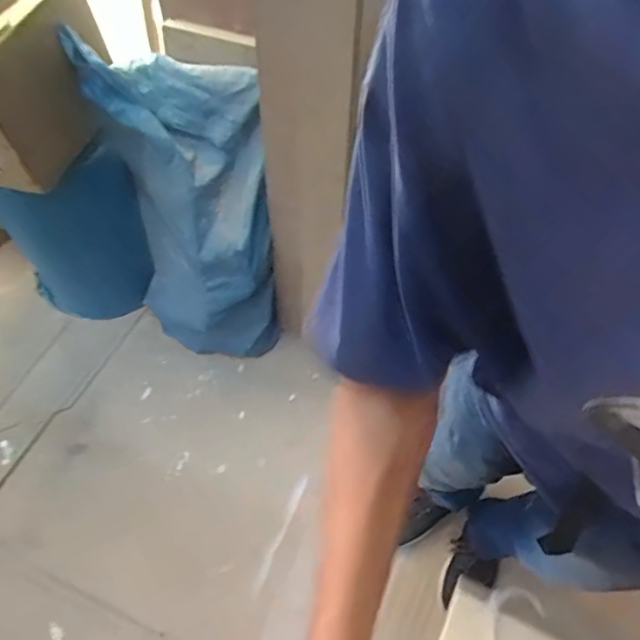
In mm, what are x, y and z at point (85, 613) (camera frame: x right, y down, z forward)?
(-490, 612, 1169)

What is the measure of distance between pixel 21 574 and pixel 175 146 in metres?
0.945

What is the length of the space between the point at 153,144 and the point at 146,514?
816mm

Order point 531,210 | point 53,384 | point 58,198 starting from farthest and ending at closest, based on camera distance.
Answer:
point 53,384
point 58,198
point 531,210

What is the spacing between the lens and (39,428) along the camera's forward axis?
1.331 metres

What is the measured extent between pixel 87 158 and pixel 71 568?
0.867m

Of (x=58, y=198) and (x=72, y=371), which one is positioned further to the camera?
(x=72, y=371)

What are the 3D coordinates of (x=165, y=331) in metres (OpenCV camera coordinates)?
(-0.393, 0.030, 1.424)

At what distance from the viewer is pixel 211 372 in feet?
4.683

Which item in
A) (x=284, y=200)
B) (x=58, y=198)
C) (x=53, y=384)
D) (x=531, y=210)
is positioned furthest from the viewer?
(x=53, y=384)

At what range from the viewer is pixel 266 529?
4.215 feet

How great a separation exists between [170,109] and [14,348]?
81.2 cm

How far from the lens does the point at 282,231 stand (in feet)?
3.841

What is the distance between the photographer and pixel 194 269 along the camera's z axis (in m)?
1.207

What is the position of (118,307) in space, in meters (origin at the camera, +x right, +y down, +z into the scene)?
(-0.514, -0.032, 1.428)

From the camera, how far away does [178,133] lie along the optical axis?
3.383 ft

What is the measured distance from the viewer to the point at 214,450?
4.436 ft

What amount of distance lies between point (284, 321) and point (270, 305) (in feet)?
0.202

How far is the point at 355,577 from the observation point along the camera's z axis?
1.097ft

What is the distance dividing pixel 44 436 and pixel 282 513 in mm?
579

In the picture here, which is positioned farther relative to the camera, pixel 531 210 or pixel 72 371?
pixel 72 371

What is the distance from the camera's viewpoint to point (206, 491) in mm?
1315

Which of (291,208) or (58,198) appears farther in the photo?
(291,208)
